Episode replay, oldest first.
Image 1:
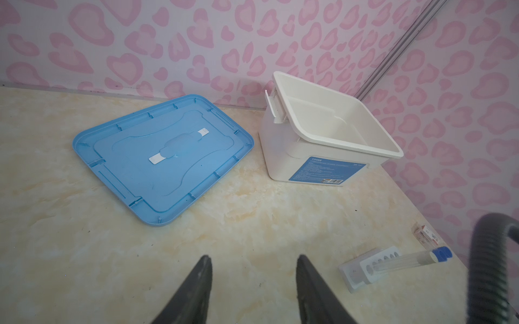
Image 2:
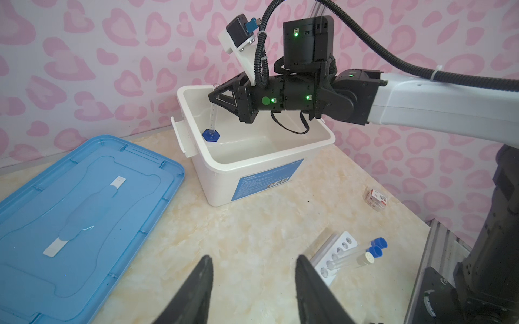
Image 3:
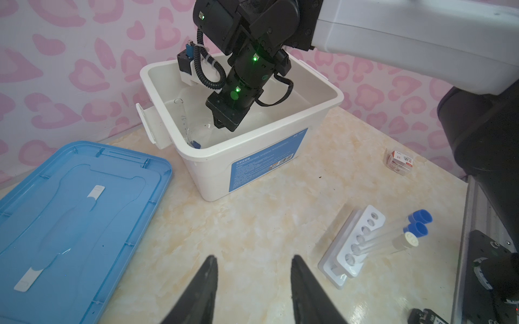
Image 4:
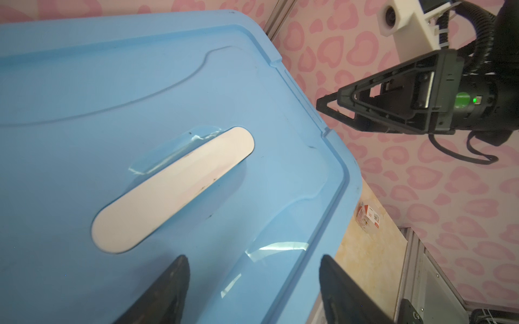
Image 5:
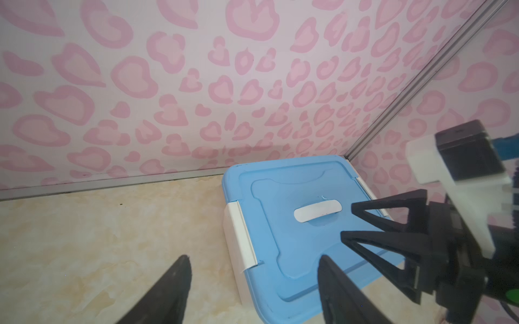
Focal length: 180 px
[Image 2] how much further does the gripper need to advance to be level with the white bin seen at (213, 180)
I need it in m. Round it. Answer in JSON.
{"answer_m": 0.23}

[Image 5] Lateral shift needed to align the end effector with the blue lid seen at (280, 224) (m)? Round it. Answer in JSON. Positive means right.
{"right_m": 0.05}

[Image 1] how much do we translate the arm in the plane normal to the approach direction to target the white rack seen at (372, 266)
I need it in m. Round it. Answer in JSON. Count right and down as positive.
{"right_m": 0.25, "down_m": 0.26}

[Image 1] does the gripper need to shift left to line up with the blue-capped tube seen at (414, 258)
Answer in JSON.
{"answer": false}

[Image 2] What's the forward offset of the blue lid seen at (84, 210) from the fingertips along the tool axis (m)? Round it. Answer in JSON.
{"answer_m": 0.22}

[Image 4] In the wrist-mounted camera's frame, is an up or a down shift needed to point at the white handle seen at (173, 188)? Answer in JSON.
{"answer": "up"}

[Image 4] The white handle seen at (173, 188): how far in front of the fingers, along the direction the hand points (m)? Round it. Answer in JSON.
{"answer_m": 0.03}

